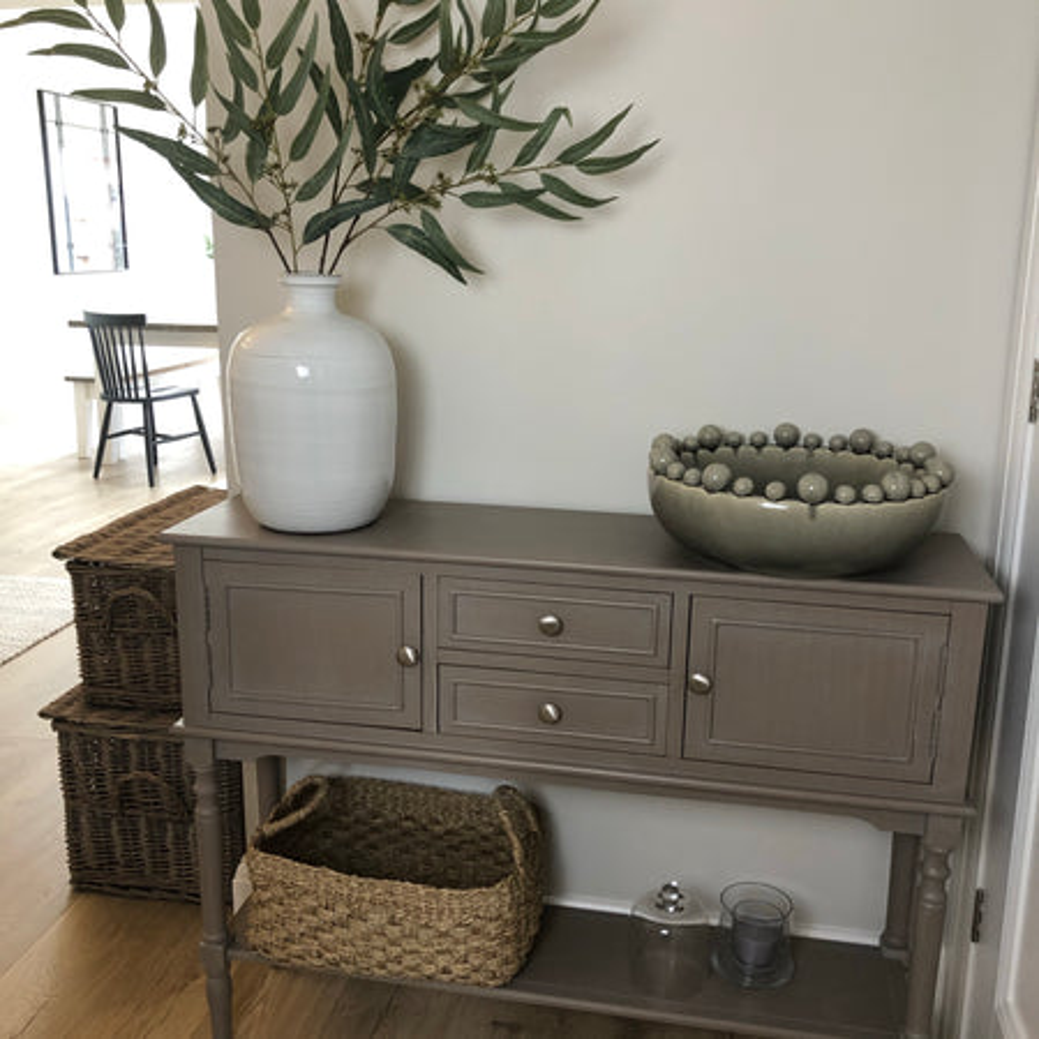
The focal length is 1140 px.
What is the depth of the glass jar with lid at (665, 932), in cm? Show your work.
Edges: (670, 880), (670, 999)
True span ≈ 20.1 cm
Span in the image = 999 − 880 = 119 px
Depth = focal length × true span ÷ span in the image = 1140 × 20.1 ÷ 119 = 192.6 cm
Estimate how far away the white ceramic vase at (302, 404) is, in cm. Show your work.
Edges: (312, 274), (312, 534)
True span ≈ 38.9 cm
Span in the image = 534 − 274 = 260 px
Depth = focal length × true span ÷ span in the image = 1140 × 38.9 ÷ 260 = 170.6 cm
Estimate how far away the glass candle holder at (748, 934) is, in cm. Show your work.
Edges: (751, 881), (751, 987)
True span ≈ 17.5 cm
Span in the image = 987 − 881 = 106 px
Depth = focal length × true span ÷ span in the image = 1140 × 17.5 ÷ 106 = 188.2 cm
